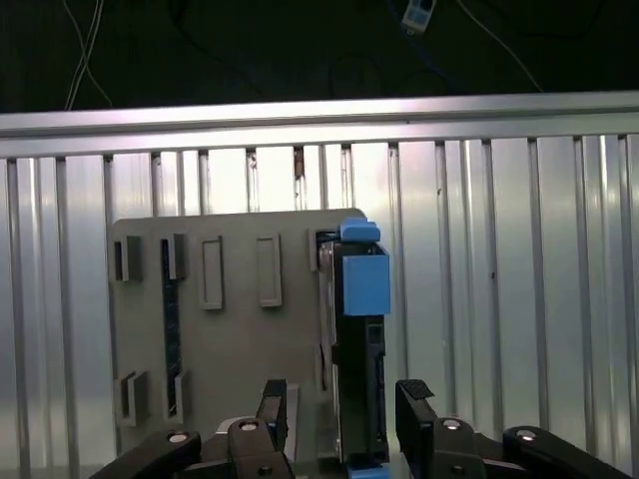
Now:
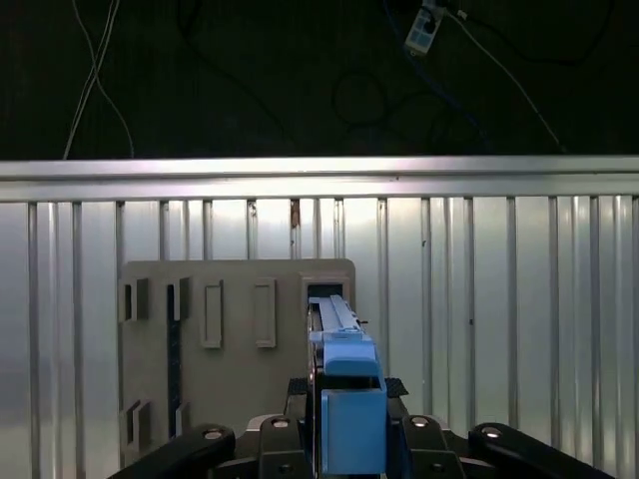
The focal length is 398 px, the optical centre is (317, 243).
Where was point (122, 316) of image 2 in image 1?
[112, 276]
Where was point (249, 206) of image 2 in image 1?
[248, 156]
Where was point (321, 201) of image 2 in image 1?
[327, 148]
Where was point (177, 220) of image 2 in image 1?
[170, 174]
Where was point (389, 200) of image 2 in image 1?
[401, 145]
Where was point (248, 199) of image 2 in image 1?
[247, 148]
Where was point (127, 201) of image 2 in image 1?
[115, 154]
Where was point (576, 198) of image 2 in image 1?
[603, 137]
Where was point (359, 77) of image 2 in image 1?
[356, 58]
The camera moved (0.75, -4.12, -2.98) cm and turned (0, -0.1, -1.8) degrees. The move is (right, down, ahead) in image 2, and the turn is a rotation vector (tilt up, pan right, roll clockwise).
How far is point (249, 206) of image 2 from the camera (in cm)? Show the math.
Match in image 1: (248, 156)
Lens distortion: small
Corrected for the turn = (248, 156) rotated by (0, 0.1, 1.8) degrees = (251, 154)
Disparity in y = 154 - 206 = -52 px
Pixels from centre = 154 - 243 = -89 px
Depth = (focal length * move down - pixels from centre * move ahead) / disparity = (398 * (-4.12) - (-89) * (-2.98)) / (-52) = (-1639.76 - 265.22) / (-52) = -1904.98 / (-52) = 36.6 cm
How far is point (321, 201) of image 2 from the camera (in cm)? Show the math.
Match in image 1: (327, 148)
Lens distortion: small
Corrected for the turn = (327, 148) rotated by (0, 0.1, 1.8) degrees = (331, 148)
Disparity in y = 148 - 201 = -53 px
Pixels from centre = 148 - 243 = -95 px
Depth = (focal length * move down - pixels from centre * move ahead) / disparity = (398 * (-4.12) - (-95) * (-2.98)) / (-53) = (-1639.76 - 283.1) / (-53) = -1922.86 / (-53) = 36.3 cm
